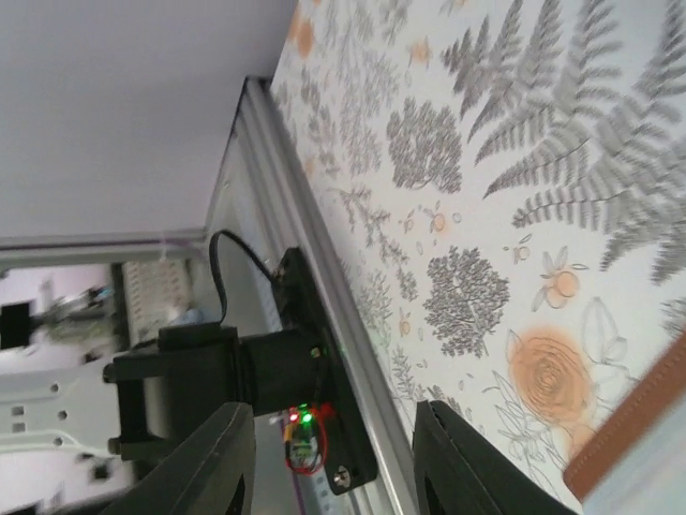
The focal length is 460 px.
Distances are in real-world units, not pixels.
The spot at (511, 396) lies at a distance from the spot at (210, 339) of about 196 millimetres.
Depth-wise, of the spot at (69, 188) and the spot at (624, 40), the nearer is the spot at (624, 40).
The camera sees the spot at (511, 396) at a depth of 221 millimetres.
